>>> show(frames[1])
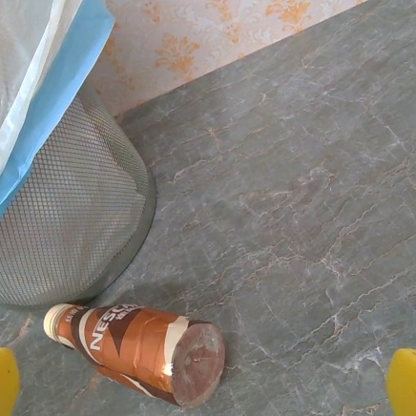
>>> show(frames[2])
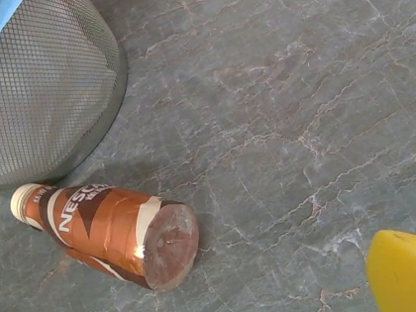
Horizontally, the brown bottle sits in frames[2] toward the left.
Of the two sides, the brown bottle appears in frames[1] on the left.
